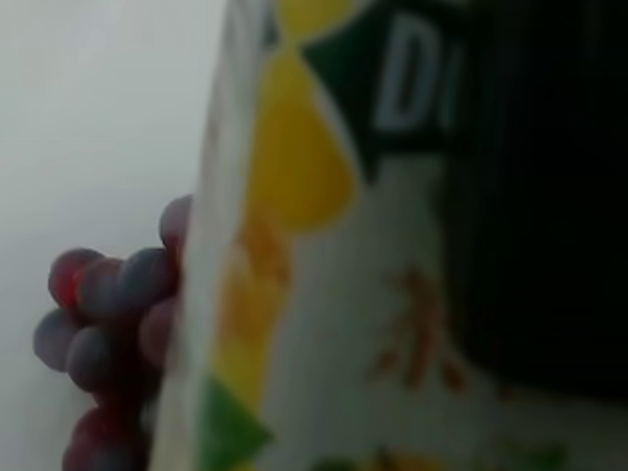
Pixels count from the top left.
- range to the spot at 153,325: 12.1 in
- viewer distance to the spot at 123,381: 12.7 in
- camera range to the spot at 101,167: 15.2 in
- the spot at 175,289 camera depth: 12.3 in
- dist the spot at 147,315 to the spot at 153,325: 0.2 in
